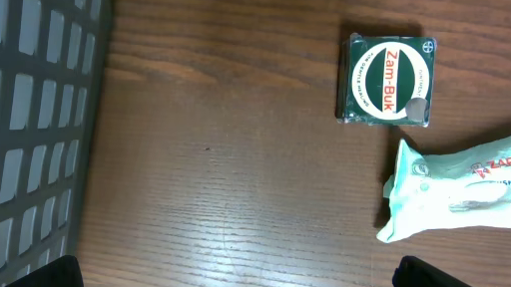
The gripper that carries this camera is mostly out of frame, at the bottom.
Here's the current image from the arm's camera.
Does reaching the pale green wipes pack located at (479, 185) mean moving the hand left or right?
Looks like right.

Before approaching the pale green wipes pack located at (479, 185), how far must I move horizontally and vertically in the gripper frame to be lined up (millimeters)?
Go 172 millimeters right and 42 millimeters down.

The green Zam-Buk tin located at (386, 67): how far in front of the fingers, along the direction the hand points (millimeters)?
Close to 168 millimeters.

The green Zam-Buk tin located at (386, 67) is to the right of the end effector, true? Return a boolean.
true

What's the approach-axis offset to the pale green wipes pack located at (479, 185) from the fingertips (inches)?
About 4.9 inches.

